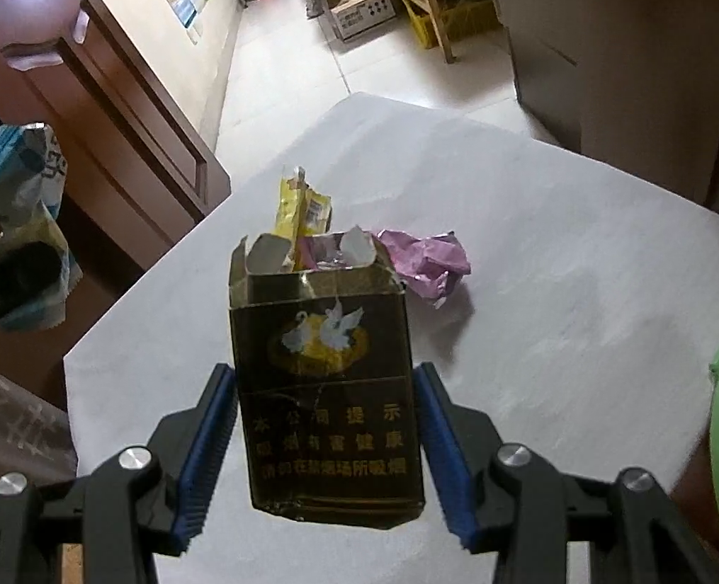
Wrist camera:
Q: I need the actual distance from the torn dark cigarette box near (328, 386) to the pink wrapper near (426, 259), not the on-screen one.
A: roughly 21.0 centimeters
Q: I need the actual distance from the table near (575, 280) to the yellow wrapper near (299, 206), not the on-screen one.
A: roughly 24.5 centimeters
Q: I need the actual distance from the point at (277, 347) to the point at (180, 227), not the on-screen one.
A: roughly 87.3 centimeters
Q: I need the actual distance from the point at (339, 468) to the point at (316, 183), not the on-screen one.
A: roughly 39.7 centimeters
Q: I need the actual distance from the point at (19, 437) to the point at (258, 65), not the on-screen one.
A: roughly 225.3 centimeters
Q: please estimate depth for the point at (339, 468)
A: roughly 11.1 centimeters
